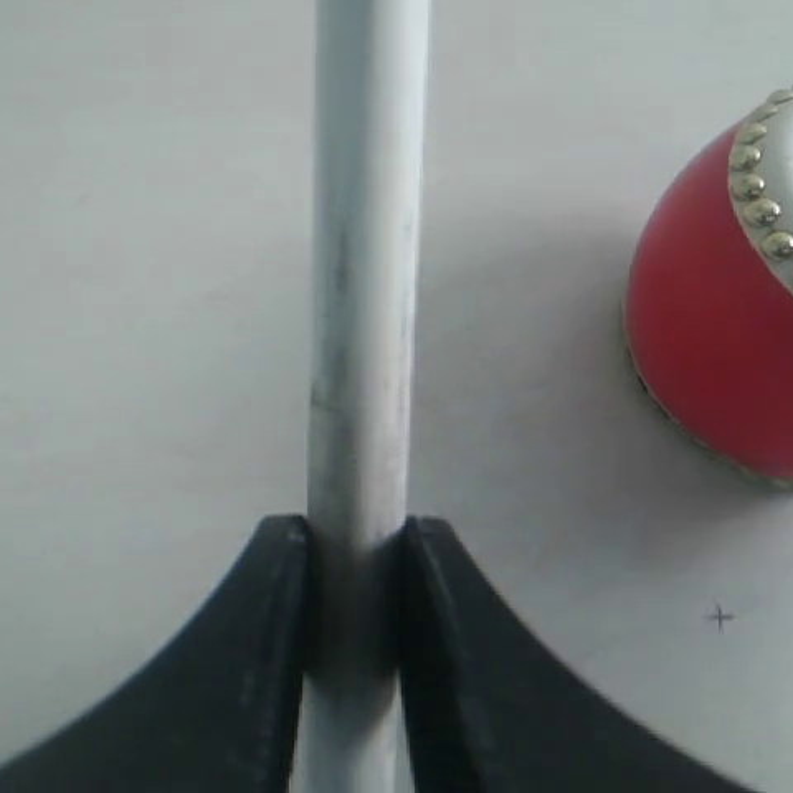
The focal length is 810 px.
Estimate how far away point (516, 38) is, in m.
0.419
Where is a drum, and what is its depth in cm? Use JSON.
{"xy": [755, 301], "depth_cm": 24.9}
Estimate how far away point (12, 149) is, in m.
0.344
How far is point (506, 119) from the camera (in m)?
0.391
